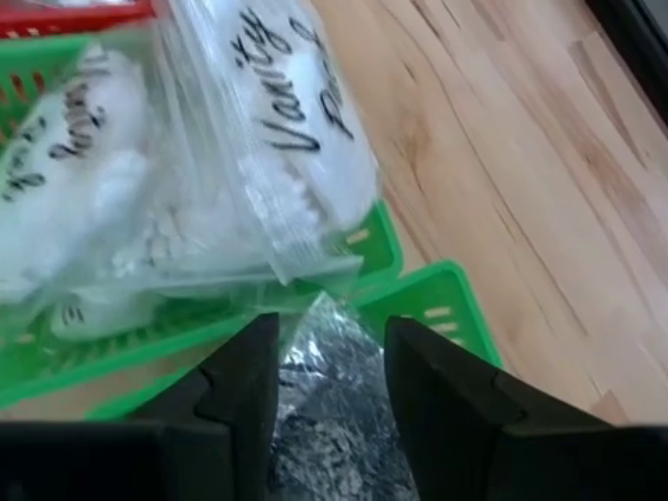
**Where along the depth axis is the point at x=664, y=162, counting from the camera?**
about 0.354 m

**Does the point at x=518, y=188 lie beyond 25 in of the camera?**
no

